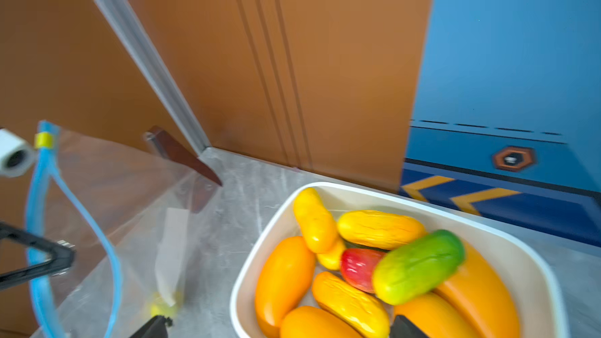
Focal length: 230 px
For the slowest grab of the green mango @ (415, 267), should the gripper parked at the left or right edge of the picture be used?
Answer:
left
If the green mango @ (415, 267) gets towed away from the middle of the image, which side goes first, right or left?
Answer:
right
